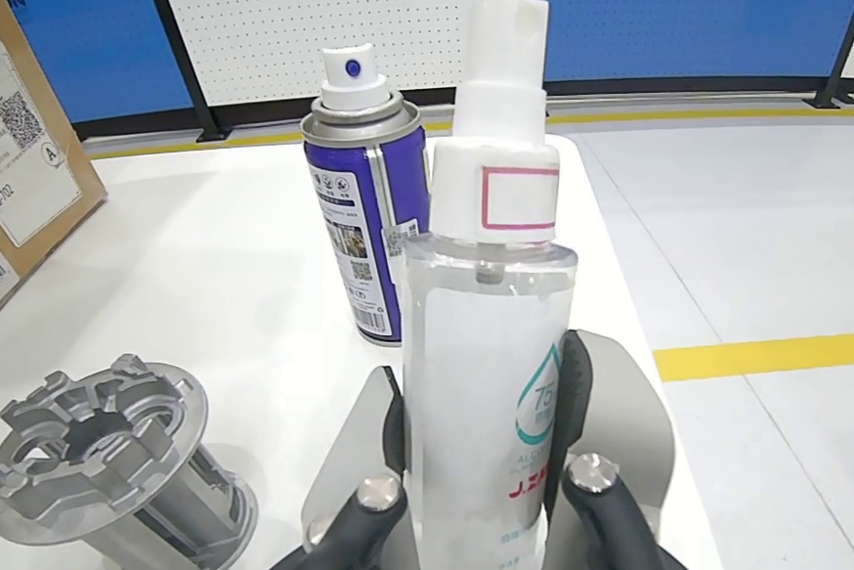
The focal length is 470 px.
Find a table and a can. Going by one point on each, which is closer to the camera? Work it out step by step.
Table: at (179, 254), depth ≈ 26.8 cm
Can: at (364, 225), depth ≈ 17.7 cm
Comparison: 17.7 < 26.8
Closer to the camera: can
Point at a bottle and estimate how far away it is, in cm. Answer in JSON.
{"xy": [488, 285], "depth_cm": 8.6}
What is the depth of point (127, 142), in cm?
206.7
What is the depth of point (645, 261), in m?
1.32
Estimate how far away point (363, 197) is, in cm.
16.9
